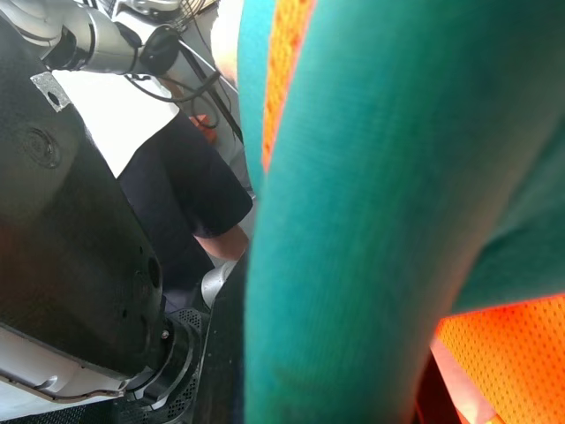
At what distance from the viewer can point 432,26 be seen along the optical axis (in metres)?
0.047

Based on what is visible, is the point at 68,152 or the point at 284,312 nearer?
the point at 284,312

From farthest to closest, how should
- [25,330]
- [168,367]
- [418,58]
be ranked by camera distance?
1. [168,367]
2. [25,330]
3. [418,58]

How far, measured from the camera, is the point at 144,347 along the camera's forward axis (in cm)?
27.9

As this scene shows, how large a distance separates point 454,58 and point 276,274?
0.041 metres

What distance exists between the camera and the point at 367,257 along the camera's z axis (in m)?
0.054

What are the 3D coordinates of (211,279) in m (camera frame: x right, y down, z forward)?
(-0.091, 0.094, 0.479)

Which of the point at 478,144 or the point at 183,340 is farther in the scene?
the point at 183,340

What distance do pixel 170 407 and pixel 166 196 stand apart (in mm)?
387

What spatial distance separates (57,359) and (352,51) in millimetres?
227

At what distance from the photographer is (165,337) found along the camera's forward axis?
1.073ft

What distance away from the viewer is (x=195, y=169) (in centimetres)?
67.3

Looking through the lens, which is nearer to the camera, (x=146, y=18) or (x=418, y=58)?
(x=418, y=58)

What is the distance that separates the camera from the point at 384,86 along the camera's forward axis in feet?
0.163

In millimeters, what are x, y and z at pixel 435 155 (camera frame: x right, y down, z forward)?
(23, -8, 50)

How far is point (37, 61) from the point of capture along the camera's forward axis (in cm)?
22.2

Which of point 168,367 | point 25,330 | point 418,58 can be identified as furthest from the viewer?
point 168,367

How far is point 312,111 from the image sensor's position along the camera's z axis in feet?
0.177

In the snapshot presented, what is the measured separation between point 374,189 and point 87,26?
381mm

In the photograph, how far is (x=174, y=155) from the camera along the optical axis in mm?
628

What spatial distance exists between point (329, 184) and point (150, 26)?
1.389 ft

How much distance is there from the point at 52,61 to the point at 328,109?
347 millimetres

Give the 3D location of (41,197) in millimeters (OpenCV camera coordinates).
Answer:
(-132, -8, 192)
